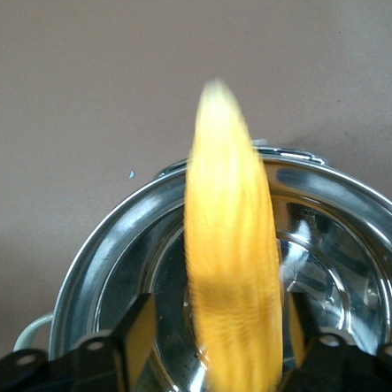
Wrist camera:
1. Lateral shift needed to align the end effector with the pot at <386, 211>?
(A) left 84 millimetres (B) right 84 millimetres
B
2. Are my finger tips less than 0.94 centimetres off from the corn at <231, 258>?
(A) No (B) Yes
A
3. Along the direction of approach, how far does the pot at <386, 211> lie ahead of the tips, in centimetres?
1.7 centimetres
